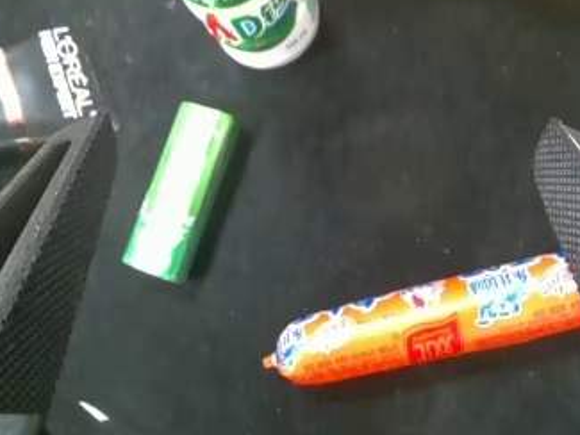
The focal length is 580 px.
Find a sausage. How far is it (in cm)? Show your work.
Location: (429, 323)
Edge pixels: (414, 288), (431, 360)
Apparent size = √((431 - 414)² + (360 - 288)²) = 74 px
Real size ≈ 2.9 cm
Distance = focal length · real size / apparent size = 580 · 2.9 / 74 = 22.7 cm
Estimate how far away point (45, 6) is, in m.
0.34
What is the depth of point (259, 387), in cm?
26.4
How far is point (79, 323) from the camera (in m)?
0.29
